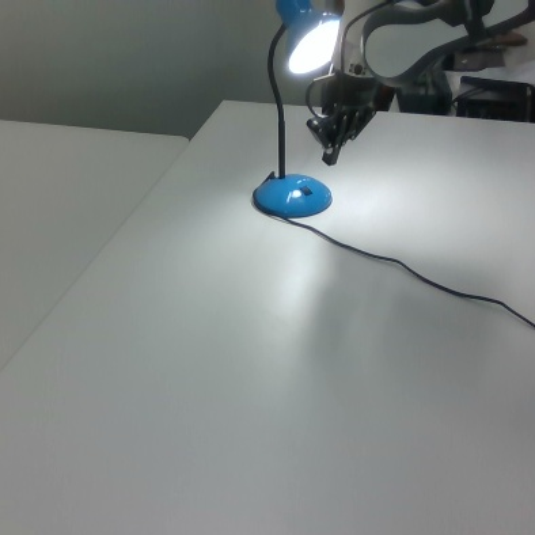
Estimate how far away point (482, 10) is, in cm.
98.5
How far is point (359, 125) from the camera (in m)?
1.343
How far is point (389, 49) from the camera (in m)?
1.061
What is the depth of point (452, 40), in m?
1.021
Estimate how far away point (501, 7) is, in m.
0.973
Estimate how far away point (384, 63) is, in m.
1.074
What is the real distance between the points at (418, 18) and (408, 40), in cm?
2.8
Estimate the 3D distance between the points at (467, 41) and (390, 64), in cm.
9.9
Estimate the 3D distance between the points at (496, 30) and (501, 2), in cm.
3.4
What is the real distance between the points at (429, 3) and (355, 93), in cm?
18.9
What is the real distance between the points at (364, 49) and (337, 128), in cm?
22.4
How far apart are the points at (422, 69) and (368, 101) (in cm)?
20.1
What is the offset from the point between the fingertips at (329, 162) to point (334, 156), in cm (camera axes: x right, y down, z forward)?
0.5, -0.5, -2.1
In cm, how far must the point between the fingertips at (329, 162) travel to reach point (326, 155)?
2.4
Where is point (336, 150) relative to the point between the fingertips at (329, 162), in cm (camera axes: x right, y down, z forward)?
0.5, -1.4, -3.2
